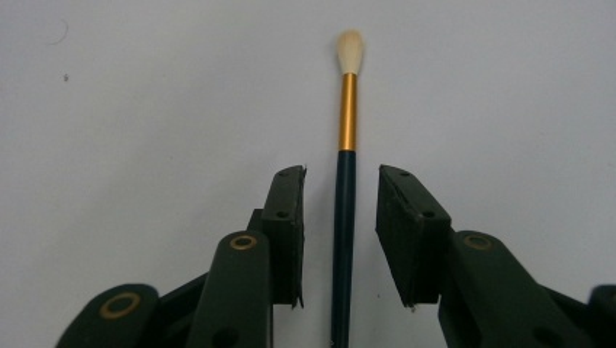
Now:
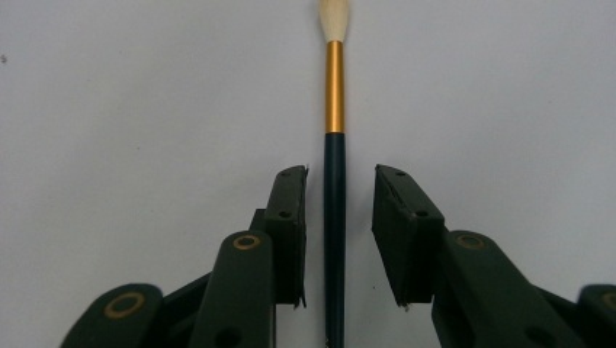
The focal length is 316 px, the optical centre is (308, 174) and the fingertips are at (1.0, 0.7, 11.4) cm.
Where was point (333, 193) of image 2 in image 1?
[343, 205]
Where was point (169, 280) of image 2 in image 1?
[167, 281]
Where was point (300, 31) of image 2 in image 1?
[319, 64]
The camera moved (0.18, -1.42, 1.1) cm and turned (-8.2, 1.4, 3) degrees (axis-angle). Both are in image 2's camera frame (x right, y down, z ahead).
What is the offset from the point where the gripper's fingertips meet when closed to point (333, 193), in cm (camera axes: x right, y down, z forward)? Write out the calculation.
Match in image 1: (343, 205)
Lens distortion: small
With the camera's turn undone = (343, 205) rotated by (8.2, -1.4, -3) degrees = (335, 158)
Disparity in y = 158 - 193 = -35 px
Pixels from centre = 158 - 174 = -16 px
Depth = (focal length * move down - pixels from centre * move ahead) / disparity = (316 * (-1.42) - (-16) * 1.1) / (-35) = (-448.72 - (-17.6)) / (-35) = -431.12 / (-35) = 12.3 cm
Right of the camera = (x - centre x) * depth / focal length = (333 - 308) * 12.3 / 316 = 1.0 cm
Down from the camera = (y - centre y) * depth / focal length = (193 - 174) * 12.3 / 316 = 0.7 cm
Offset = (right, down, depth) - fingertips = (1.0, 0.7, 12.3) - (1.0, 0.7, 11.4) = (0.0, 0.0, 0.9) cm
Between the fingers? maybe
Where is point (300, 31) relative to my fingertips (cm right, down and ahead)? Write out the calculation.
Match in image 1: (319, 64)
Lens distortion: small
With the camera's turn undone = (319, 64) rotated by (8.2, -1.4, -3) degrees = (304, 10)
Disparity in y = 10 - 31 = -21 px
Pixels from centre = 10 - 174 = -164 px
Depth = (focal length * move down - pixels from centre * move ahead) / disparity = (316 * (-1.42) - (-164) * 1.1) / (-21) = (-448.72 - (-180.4)) / (-21) = -268.32 / (-21) = 12.8 cm
Right of the camera = (x - centre x) * depth / focal length = (300 - 308) * 12.8 / 316 = -0.3 cm
Down from the camera = (y - centre y) * depth / focal length = (31 - 174) * 12.8 / 316 = -5.8 cm
Offset = (right, down, depth) - fingertips = (-0.3, -5.8, 12.8) - (1.0, 0.7, 11.4) = (-1.3, -6.5, 1.4) cm
Between the fingers? no
